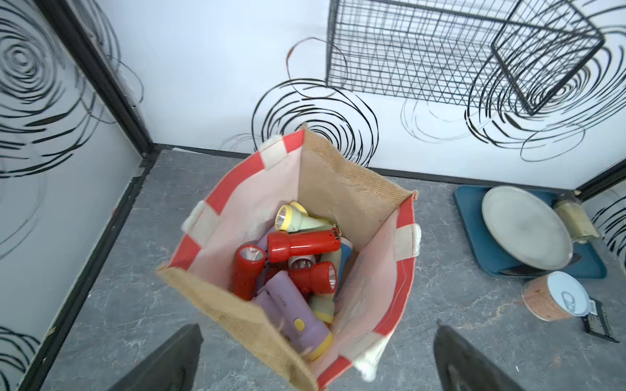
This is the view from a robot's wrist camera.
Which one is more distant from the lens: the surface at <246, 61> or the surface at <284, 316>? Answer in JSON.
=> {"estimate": "surface at <246, 61>"}
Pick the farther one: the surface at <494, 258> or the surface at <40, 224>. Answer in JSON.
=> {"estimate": "surface at <494, 258>"}
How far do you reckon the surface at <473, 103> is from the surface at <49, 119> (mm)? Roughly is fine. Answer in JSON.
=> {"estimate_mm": 786}
